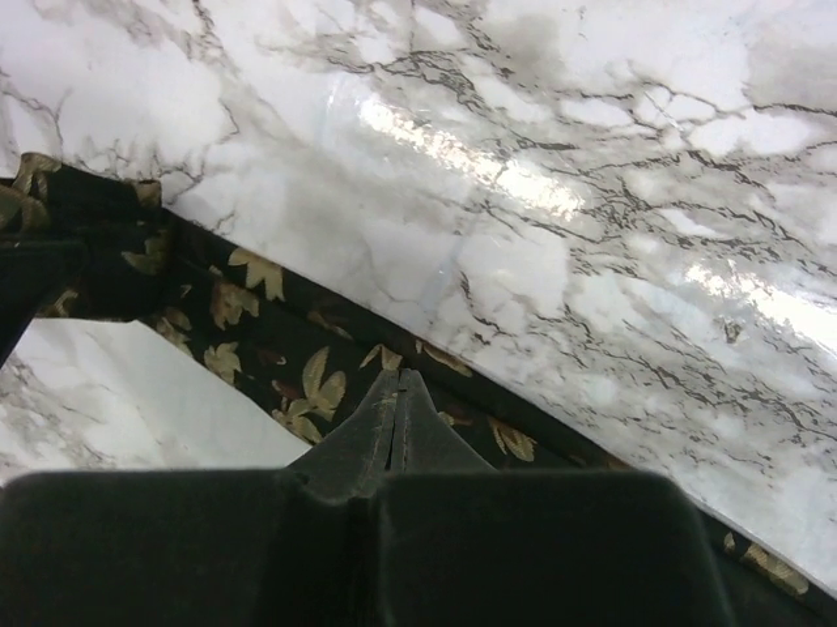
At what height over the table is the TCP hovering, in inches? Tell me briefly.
To bring its tips level with the table, the hand must descend 2.1 inches.

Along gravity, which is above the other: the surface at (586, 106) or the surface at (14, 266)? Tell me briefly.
Of the surface at (586, 106) and the surface at (14, 266), the surface at (14, 266) is higher.

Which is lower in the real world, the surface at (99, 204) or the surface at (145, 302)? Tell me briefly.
The one that's lower is the surface at (145, 302).

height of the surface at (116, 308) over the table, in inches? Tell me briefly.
Relative to the table, the height of the surface at (116, 308) is 1.2 inches.

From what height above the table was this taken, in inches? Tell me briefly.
The camera is 7.5 inches above the table.

